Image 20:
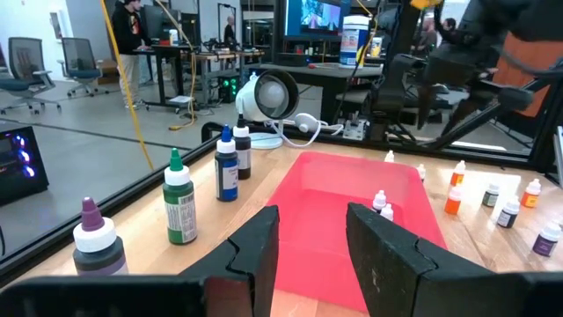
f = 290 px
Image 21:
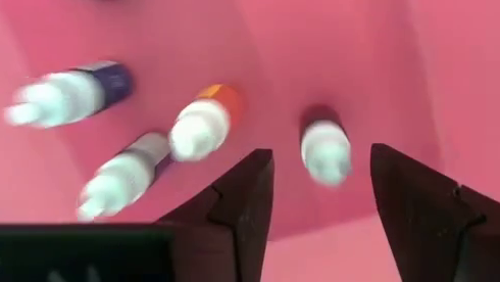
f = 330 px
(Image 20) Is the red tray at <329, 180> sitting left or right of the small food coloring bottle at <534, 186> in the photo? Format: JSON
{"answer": "left"}
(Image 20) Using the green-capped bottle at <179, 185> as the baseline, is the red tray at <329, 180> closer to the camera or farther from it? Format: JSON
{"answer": "farther"}
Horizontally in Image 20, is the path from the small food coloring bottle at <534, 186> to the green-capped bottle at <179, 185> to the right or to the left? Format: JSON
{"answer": "left"}
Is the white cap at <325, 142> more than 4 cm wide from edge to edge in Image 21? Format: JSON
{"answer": false}
